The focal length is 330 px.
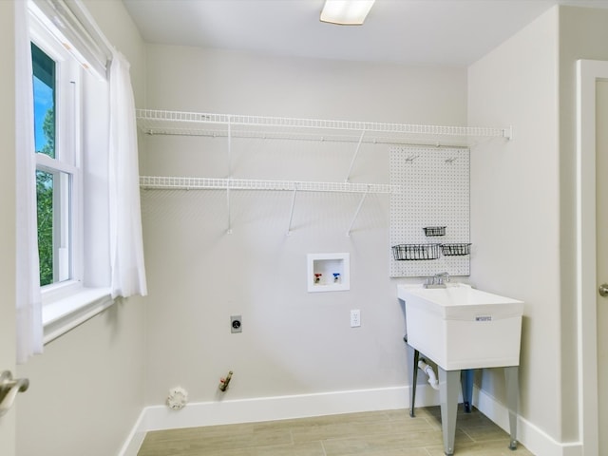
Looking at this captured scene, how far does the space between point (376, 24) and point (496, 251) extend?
1.58 metres

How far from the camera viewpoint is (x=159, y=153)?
6.85ft

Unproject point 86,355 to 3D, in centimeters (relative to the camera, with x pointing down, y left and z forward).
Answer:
(50, 86, 130)

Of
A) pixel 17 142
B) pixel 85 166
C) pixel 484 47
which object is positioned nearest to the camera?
pixel 17 142

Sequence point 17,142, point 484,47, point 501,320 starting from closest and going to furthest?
point 17,142 < point 501,320 < point 484,47

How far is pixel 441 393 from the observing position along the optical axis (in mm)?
1831

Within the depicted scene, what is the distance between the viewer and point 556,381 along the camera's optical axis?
5.59ft

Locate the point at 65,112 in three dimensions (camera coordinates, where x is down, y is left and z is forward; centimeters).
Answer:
(-50, 104, 143)

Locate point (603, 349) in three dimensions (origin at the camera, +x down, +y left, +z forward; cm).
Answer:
(63, -157, 172)

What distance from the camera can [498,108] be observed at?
84.1 inches

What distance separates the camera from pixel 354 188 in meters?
2.14

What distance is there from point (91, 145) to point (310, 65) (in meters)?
1.44

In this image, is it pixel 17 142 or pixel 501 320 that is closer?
pixel 17 142

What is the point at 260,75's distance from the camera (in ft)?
7.16

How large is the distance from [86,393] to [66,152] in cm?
101

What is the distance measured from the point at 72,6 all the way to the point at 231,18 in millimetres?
903

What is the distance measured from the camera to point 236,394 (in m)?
2.14

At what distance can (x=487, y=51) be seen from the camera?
2195 mm

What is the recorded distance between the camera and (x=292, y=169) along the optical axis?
2.21 m

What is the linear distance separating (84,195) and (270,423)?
1.73m

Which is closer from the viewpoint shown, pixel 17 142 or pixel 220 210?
pixel 17 142

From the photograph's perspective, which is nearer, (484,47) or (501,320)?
(501,320)

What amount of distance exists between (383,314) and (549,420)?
102 cm
